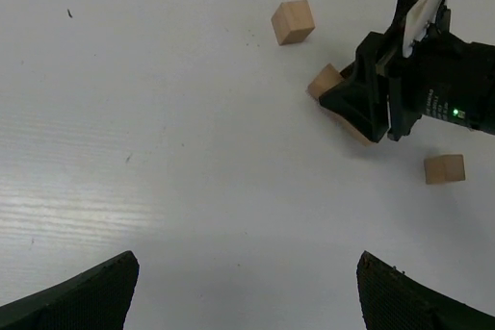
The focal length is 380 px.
The distance from the camera to the small orange-tan block @ column 293, row 19 comes out to 14 inches.
